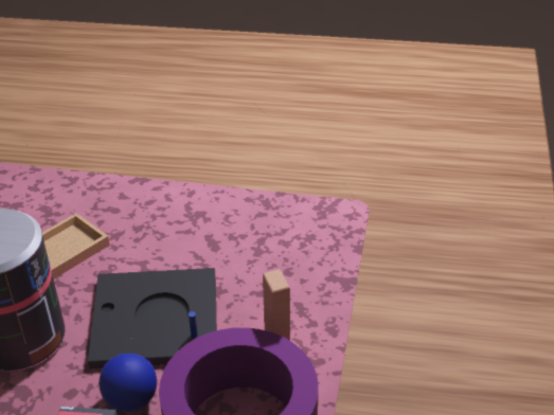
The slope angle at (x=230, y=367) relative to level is 90°.
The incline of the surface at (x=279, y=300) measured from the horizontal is 90°.
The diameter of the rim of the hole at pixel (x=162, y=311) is 45 mm.
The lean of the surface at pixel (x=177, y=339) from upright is 90°.
